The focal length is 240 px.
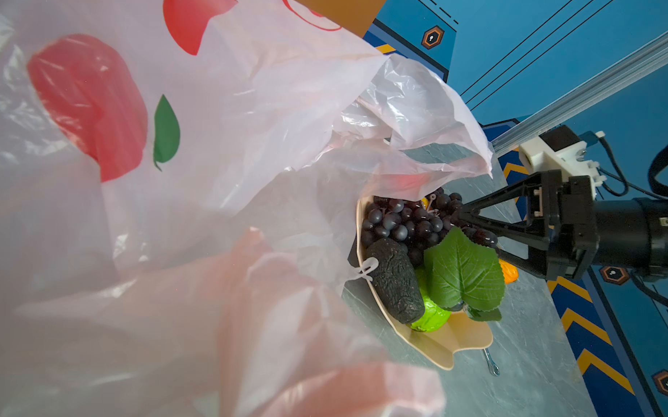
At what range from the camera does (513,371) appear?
42.7 centimetres

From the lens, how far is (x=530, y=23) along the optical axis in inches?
20.71

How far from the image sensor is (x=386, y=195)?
31.7cm

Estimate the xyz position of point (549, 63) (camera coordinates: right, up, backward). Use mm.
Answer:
(529, 334, -609)

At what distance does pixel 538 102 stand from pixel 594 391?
68.2cm

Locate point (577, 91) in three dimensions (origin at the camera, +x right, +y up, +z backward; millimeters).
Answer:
(658, 297, -672)

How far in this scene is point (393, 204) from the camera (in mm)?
316

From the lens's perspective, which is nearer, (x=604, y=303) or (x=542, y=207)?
(x=542, y=207)

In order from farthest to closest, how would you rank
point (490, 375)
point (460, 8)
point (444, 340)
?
point (460, 8)
point (490, 375)
point (444, 340)

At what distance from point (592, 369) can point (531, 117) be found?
2.060 ft

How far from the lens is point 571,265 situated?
22.5 cm

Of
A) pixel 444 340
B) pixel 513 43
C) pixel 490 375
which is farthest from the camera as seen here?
pixel 513 43

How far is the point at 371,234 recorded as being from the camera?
0.309 meters

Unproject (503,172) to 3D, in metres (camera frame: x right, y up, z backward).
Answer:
(0.511, 0.101, -0.746)

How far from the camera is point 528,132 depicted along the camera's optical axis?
2.511 feet

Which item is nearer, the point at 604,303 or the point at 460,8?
the point at 460,8

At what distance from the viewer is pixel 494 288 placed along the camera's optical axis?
239 millimetres

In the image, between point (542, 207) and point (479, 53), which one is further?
point (479, 53)

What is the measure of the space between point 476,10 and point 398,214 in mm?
473

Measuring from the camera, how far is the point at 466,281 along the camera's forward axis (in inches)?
9.73

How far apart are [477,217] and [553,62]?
58.5 cm

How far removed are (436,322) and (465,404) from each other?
0.515 feet

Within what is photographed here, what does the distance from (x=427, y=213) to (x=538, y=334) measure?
1.410ft
